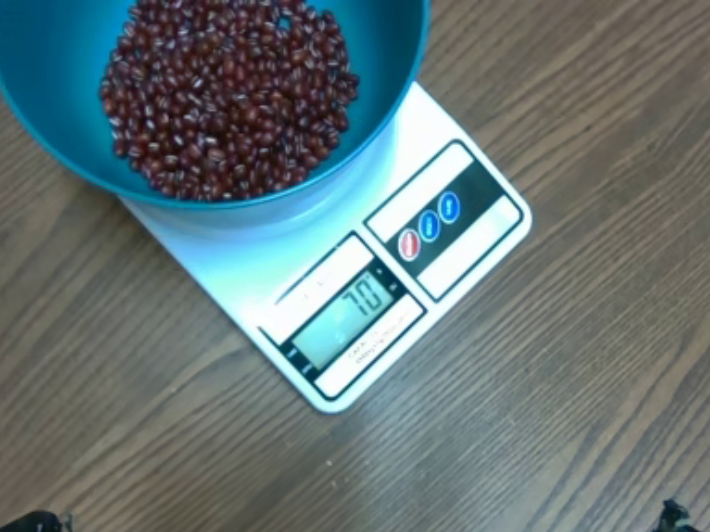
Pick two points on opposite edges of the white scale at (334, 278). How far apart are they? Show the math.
Actual span ≈ 15.1 cm
Edges: (227, 312), (444, 109)
Span in the image = √((444 − 227)² + (312 − 109)²) = 297 px
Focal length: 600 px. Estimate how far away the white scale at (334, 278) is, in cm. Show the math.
Distance = focal length × actual span ÷ span in the image = 600 × 15.1 ÷ 297 = 30.5 cm
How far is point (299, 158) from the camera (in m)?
0.276
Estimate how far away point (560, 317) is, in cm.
32.5
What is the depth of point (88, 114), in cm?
26.6
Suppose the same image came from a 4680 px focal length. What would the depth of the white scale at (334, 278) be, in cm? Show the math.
Distance = focal length × actual span ÷ span in the image = 4680 × 15.1 ÷ 297 = 237.9 cm
